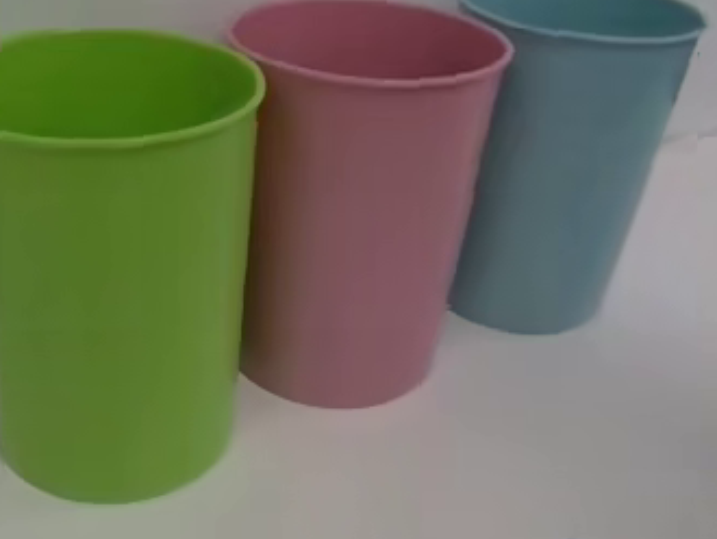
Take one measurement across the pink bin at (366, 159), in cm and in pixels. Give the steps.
True span ≈ 26.4 cm
Opposite edges: (371, 1), (371, 403)
Apparent span = 403 - 1 = 402 px
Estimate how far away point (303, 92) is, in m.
0.442
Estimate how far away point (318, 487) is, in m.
0.506
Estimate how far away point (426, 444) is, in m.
0.539
